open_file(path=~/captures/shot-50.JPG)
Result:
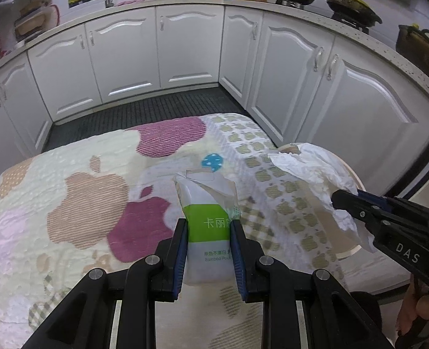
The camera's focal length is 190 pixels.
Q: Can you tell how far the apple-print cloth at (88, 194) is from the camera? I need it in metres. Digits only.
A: 0.207
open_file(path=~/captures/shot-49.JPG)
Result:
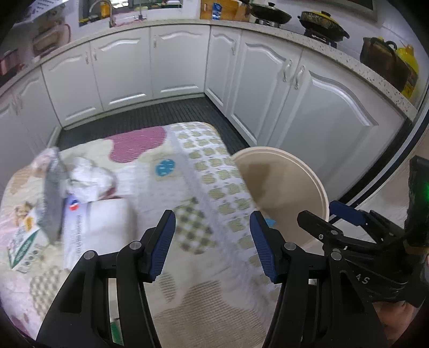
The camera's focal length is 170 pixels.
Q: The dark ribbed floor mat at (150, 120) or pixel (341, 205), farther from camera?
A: dark ribbed floor mat at (150, 120)
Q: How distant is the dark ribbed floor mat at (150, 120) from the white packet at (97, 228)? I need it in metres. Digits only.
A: 1.158
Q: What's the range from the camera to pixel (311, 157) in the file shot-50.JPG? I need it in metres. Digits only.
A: 0.170
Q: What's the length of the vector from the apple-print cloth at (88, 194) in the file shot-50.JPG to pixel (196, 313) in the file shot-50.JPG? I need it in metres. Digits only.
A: 0.193
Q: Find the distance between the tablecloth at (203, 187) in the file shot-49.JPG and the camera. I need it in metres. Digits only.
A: 0.232
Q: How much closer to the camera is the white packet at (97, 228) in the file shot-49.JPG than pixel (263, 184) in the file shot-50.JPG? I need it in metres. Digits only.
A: 0.088
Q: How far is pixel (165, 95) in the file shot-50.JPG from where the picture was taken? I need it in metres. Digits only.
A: 1.331
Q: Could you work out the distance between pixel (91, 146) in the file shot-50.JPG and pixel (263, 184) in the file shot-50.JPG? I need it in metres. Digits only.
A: 0.268
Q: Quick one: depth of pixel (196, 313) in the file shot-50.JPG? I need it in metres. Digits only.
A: 0.140
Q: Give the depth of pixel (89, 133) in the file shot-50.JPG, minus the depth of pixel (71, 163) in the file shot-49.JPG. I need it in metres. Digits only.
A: 0.814
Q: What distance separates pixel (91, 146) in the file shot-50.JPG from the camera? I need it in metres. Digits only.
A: 0.258
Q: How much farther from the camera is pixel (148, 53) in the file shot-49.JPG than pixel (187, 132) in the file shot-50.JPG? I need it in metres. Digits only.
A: 0.632
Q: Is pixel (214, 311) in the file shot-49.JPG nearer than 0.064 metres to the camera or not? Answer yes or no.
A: no
